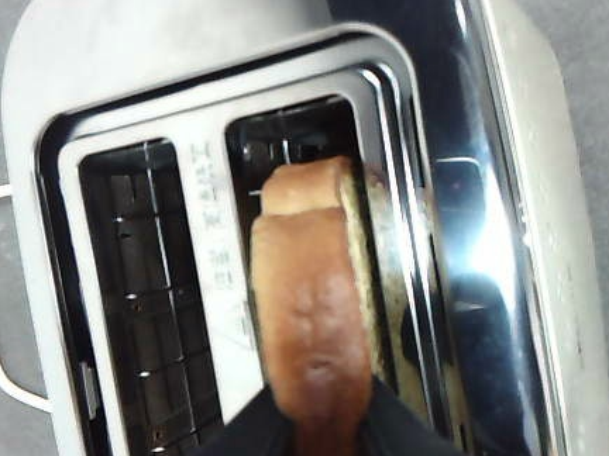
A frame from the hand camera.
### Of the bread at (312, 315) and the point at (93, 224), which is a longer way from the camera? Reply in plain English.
The point at (93, 224), I'd say.

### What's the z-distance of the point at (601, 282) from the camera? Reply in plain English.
29.8 cm from the camera.

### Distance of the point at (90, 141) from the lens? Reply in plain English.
Somewhere near 18.7 cm.

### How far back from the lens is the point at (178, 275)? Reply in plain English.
It's 22.4 cm away.

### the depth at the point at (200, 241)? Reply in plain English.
17.2 cm or so.

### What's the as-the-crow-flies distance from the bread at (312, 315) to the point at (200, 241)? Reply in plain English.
Best guess: 7.8 cm.

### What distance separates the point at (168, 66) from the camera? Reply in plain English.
The camera is 17.0 cm from the point at (168, 66).

